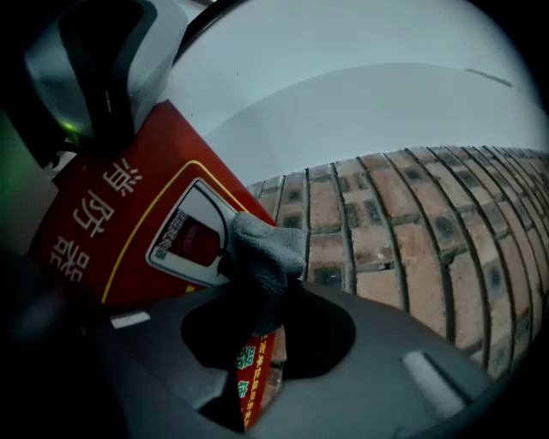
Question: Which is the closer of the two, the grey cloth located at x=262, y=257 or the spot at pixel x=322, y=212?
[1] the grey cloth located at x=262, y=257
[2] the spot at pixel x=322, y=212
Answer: [1]

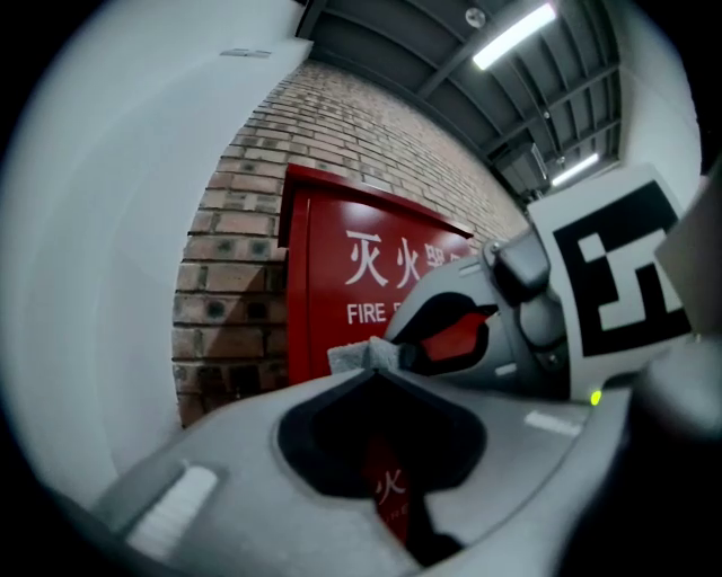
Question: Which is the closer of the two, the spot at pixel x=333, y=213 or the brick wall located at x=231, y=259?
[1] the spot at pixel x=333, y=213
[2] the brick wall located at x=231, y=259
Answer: [1]

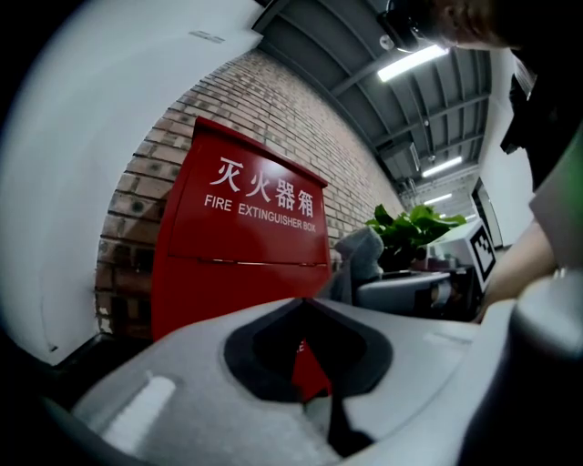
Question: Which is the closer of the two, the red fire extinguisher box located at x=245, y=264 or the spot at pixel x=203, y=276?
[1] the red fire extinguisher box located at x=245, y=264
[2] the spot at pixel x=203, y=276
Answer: [2]

